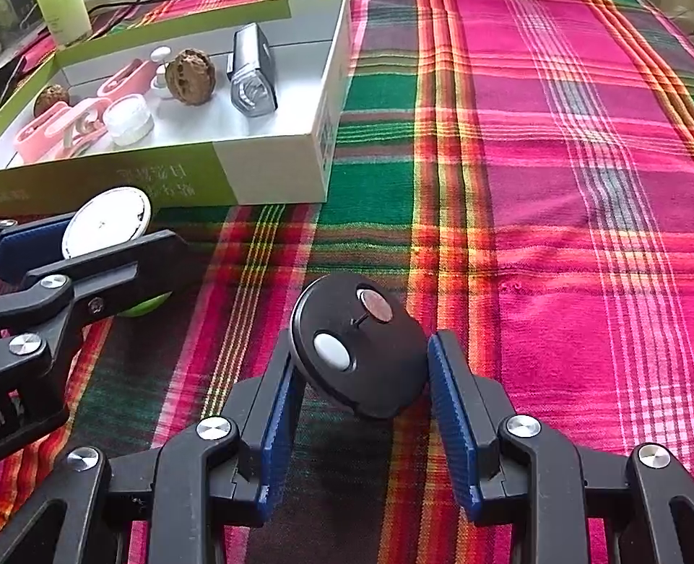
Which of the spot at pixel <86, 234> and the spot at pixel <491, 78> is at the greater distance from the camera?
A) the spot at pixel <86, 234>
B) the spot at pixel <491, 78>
B

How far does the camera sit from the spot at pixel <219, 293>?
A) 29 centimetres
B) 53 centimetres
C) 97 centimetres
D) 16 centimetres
D

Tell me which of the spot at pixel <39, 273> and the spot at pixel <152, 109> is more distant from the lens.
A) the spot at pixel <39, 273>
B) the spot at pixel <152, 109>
B

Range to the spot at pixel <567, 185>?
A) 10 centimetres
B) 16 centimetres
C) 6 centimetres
B

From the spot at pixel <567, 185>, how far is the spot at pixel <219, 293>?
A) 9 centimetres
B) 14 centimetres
B

